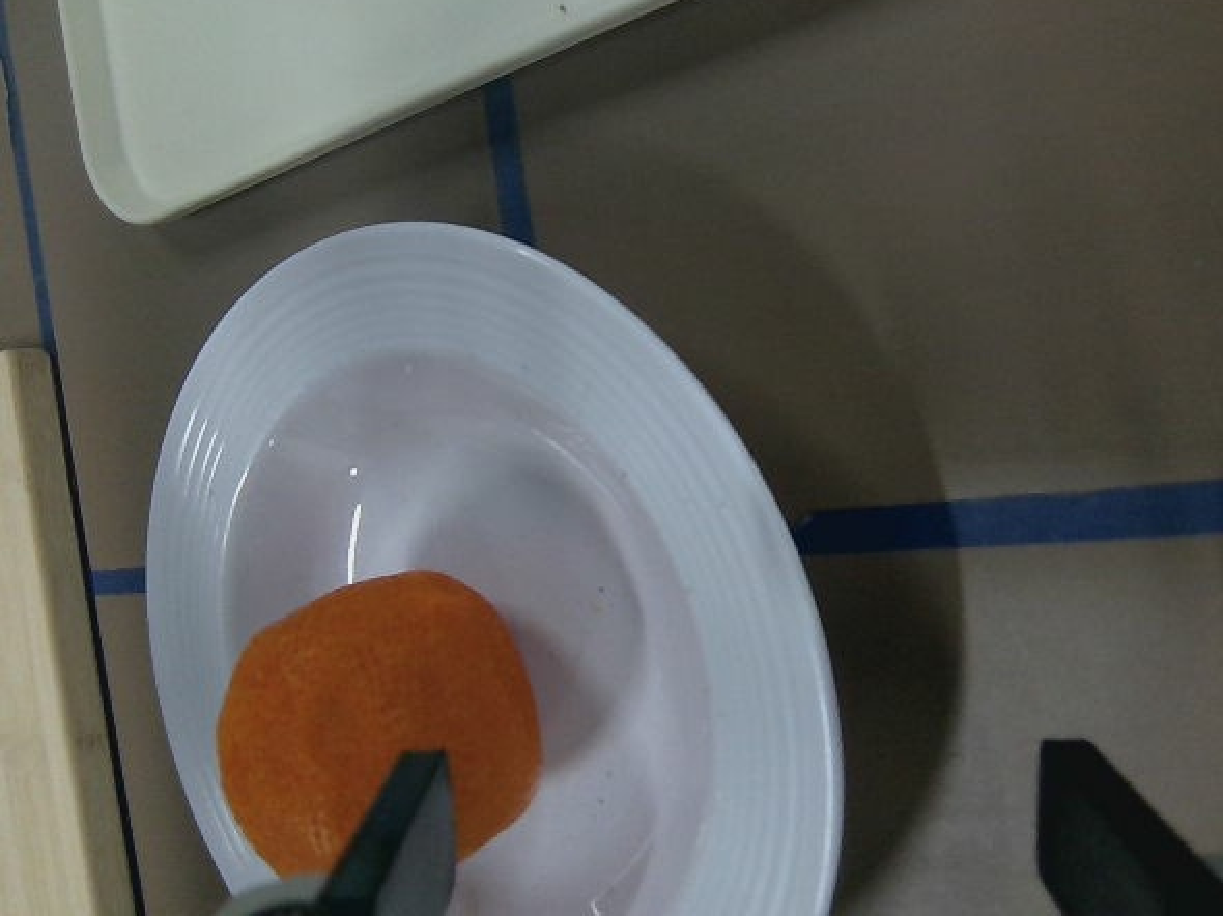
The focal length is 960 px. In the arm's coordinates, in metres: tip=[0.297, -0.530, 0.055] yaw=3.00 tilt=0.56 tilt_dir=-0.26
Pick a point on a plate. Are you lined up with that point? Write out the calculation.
Plate: at (421, 396)
Where the gripper would land: (815, 717)
Gap right in the picture ≈ -0.109 m
Gap up in the picture ≈ 0.063 m
Picture right, in the arm's axes = (cos(yaw), sin(yaw)) = (cos(3.00), sin(3.00)) = (-0.990, 0.141)
Picture up, in the arm's axes = (-sin(yaw), cos(yaw)) = (-0.141, -0.990)
Move = gap right * picture right + gap up * picture up = -0.109 * (-0.990, 0.141) + 0.063 * (-0.141, -0.990) = (0.099, -0.078) m
Goal = tip + move = (0.297, -0.530) + (0.099, -0.078) = (0.396, -0.608) m
Length of the move = sqrt(0.099^2 + (-0.078)^2) = 0.126 m
Lined up (within 0.02 m)? 0.126 >= 0.02, so no
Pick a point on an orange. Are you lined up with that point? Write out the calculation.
Orange: at (394, 666)
Where the gripper would land: (815, 717)
Gap right in the picture ≈ -0.089 m
Gap up in the picture ≈ 0.005 m
Picture right, in the arm's axes = (cos(yaw), sin(yaw)) = (cos(3.00), sin(3.00)) = (-0.990, 0.141)
Picture up, in the arm's axes = (-sin(yaw), cos(yaw)) = (-0.141, -0.990)
Move = gap right * picture right + gap up * picture up = -0.089 * (-0.990, 0.141) + 0.005 * (-0.141, -0.990) = (0.087, -0.017) m
Goal = tip + move = (0.297, -0.530) + (0.087, -0.017) = (0.384, -0.547) m
Length of the move = sqrt(0.087^2 + (-0.017)^2) = 0.089 m
Lined up (within 0.02 m)? 0.089 >= 0.02, so no
